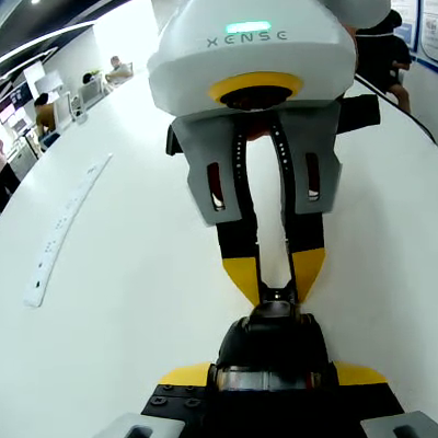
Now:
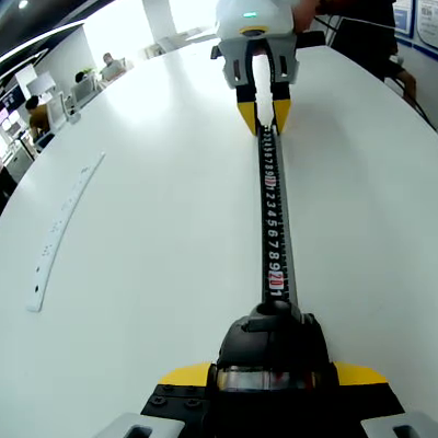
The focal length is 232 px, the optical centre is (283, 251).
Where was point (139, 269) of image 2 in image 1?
[145, 268]
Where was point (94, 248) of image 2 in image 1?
[100, 245]
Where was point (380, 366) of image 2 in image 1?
[379, 366]
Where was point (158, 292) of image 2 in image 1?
[162, 291]
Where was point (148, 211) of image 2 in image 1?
[155, 213]
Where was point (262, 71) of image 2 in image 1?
hidden
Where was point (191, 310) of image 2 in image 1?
[195, 309]
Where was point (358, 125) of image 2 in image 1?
[361, 138]
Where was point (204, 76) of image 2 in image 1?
hidden
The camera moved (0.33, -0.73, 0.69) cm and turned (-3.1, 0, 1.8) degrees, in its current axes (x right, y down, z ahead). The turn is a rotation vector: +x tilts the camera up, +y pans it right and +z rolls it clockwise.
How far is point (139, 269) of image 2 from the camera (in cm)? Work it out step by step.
Match in image 1: (145, 268)
Lens distortion: too large to triangulate
Depth ≈ 19.0 cm
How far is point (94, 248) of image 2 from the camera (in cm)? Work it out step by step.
Match in image 1: (100, 245)
Lens distortion: too large to triangulate
Depth ≈ 20.9 cm
